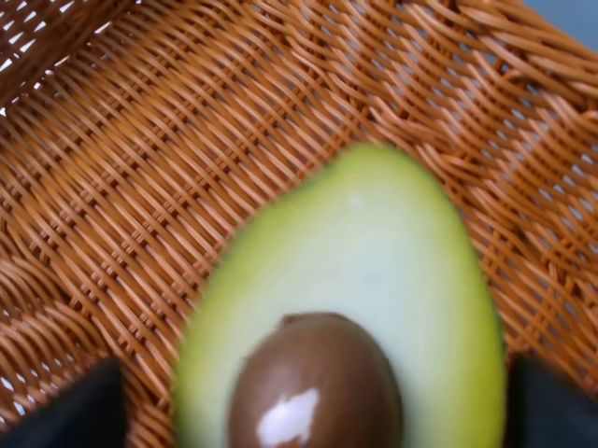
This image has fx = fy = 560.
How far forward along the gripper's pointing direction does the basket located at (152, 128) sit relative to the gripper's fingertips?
Roughly 5.2in ahead of the tips.

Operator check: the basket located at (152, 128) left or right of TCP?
left

